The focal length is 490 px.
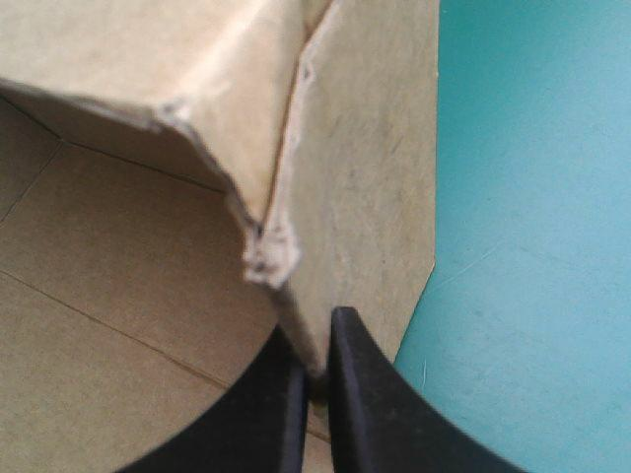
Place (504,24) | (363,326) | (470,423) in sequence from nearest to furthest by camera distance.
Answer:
(363,326)
(470,423)
(504,24)

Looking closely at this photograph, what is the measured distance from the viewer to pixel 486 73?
291mm

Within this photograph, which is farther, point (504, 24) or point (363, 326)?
point (504, 24)

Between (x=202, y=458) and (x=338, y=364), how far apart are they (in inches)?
1.45

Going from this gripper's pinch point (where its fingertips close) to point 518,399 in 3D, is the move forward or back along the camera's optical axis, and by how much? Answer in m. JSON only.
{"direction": "forward", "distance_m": 0.092}

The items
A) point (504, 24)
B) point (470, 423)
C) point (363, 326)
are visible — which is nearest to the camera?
point (363, 326)

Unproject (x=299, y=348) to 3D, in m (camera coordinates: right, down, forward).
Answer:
(-0.003, 0.025, 0.091)

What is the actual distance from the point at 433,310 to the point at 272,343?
0.16 m

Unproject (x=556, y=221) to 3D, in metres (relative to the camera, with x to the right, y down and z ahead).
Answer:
(0.120, 0.004, 0.243)

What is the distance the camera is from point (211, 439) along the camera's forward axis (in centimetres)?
6.6

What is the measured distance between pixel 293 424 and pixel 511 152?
23.1 centimetres

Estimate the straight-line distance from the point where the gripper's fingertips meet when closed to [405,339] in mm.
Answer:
127

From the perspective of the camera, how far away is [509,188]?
0.842ft

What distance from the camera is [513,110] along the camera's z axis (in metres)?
0.28

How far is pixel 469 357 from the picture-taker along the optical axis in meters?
0.23

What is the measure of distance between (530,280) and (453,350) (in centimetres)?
5.0

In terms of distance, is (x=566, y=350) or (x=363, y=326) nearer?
(x=363, y=326)

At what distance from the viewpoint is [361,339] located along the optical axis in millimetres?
100

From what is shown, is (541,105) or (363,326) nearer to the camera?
(363,326)

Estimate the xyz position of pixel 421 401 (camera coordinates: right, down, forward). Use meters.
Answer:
(0.017, 0.030, 0.079)

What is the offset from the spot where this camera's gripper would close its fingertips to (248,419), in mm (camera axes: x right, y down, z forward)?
(-11, -2, -51)

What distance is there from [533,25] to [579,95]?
5.8 cm

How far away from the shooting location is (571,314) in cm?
22.3

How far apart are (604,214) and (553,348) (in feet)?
0.23

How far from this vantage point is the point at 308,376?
9.9cm

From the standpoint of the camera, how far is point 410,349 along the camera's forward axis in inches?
9.26

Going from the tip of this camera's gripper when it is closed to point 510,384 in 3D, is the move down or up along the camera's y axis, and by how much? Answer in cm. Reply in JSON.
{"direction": "down", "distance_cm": 4.4}
